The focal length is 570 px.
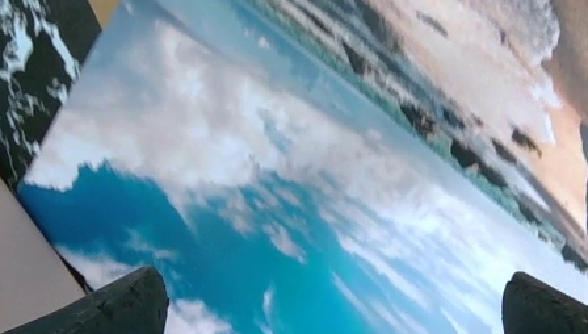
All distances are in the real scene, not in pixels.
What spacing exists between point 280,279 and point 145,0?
0.534 ft

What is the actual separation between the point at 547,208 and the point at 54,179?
0.897 feet

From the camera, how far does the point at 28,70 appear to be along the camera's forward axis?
33.5 centimetres

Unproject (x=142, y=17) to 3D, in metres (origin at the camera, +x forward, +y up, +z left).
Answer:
(0.309, 0.077, 0.078)

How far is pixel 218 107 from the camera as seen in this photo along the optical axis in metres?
0.306

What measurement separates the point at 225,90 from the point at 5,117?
0.138 metres

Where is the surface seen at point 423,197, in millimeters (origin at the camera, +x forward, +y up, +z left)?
(282, -16, -66)

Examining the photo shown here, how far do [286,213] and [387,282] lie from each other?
0.213ft

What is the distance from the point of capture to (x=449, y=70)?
0.268 metres

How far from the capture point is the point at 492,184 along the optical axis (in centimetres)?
27.1

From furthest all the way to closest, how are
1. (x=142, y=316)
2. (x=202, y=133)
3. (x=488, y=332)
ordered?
(x=202, y=133), (x=488, y=332), (x=142, y=316)

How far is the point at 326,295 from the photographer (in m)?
0.306

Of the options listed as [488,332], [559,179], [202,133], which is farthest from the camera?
[202,133]

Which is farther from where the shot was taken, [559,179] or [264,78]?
[264,78]

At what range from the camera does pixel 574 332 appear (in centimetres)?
9.8

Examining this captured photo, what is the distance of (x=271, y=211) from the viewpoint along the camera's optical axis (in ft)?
1.007

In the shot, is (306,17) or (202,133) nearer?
(306,17)

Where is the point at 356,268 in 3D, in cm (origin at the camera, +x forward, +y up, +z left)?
(29.8, -5.4, -3.4)

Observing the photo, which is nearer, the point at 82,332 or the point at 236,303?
the point at 82,332

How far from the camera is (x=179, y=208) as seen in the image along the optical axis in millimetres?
323

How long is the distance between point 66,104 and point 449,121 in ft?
0.693

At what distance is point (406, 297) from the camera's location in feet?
0.960

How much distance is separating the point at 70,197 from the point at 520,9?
10.40 inches
